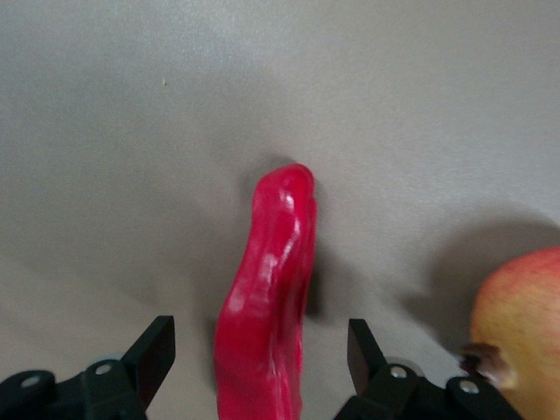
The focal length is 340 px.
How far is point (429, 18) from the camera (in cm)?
14.4
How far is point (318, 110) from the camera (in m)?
0.154
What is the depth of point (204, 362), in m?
0.179
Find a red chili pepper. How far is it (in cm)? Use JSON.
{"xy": [257, 345], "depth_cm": 13.6}
